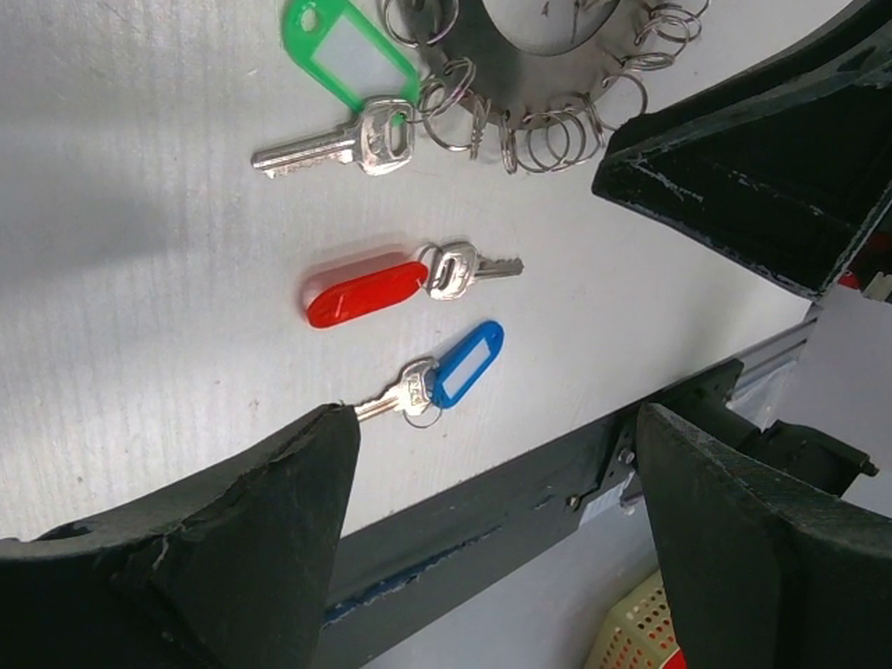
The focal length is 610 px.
If the image is covered over from the bottom upward, is the blue-tagged key at 468,358 hidden before the green tag at 337,48? Answer: Yes.
Which wording, farther from or closer to, turns 'the green tag at 337,48 is ___ the lens than the blue-tagged key at 468,358' into a correct statement? Answer: Closer to.
